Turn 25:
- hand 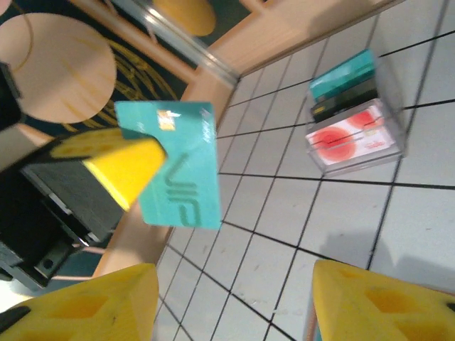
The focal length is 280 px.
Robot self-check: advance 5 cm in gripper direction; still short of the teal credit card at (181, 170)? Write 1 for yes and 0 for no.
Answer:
1
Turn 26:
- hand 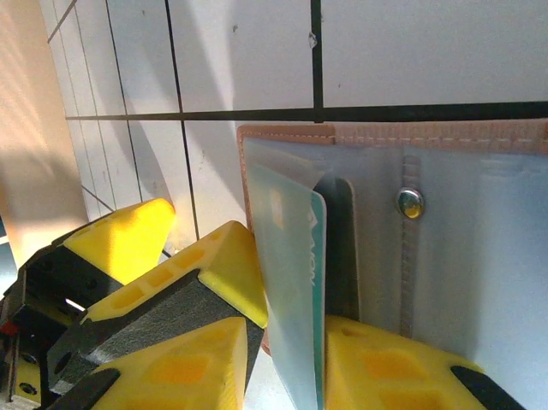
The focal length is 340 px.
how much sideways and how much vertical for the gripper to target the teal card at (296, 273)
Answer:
0.4 cm right, 1.6 cm up
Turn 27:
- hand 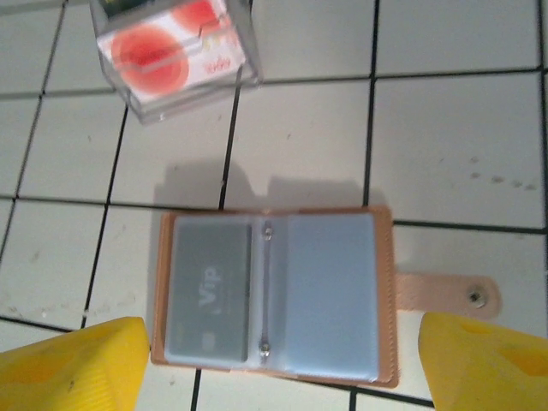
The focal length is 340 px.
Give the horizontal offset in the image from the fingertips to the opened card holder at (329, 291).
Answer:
3.1 cm right
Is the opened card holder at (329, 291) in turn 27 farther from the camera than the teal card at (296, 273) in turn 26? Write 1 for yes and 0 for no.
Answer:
1
